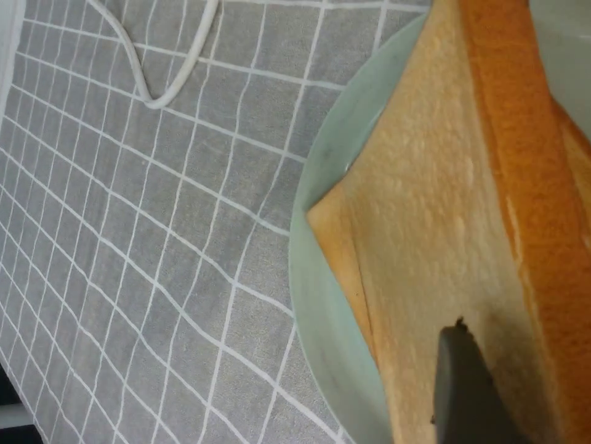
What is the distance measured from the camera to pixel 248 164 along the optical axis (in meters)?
0.331

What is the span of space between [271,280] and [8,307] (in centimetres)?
46.0

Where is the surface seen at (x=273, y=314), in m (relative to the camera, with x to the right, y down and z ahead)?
(-0.012, 0.050, 0.302)

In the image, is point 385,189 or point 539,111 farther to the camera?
point 385,189

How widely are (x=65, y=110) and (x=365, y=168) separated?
0.475 metres

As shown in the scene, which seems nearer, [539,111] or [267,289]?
[539,111]

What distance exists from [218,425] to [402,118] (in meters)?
0.252

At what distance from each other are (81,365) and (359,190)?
382mm

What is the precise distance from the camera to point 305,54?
0.992 feet

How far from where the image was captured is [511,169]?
8.7cm

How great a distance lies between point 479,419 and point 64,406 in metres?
0.494

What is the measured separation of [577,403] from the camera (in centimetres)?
7.5

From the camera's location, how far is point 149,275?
16.05 inches

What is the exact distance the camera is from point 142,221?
423 millimetres

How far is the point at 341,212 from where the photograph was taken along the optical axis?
0.205 m

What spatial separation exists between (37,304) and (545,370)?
577 millimetres

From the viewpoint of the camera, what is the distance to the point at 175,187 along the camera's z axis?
0.391m

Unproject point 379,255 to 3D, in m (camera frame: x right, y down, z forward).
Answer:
(0.026, 0.010, 0.172)

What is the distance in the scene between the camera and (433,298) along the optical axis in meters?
0.128

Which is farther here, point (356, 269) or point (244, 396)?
point (244, 396)

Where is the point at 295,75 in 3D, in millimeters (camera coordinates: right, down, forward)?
(0, -80, 307)

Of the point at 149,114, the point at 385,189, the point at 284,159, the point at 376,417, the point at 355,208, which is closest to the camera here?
the point at 385,189

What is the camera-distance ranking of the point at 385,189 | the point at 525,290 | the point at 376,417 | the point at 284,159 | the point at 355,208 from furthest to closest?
the point at 284,159 → the point at 376,417 → the point at 355,208 → the point at 385,189 → the point at 525,290
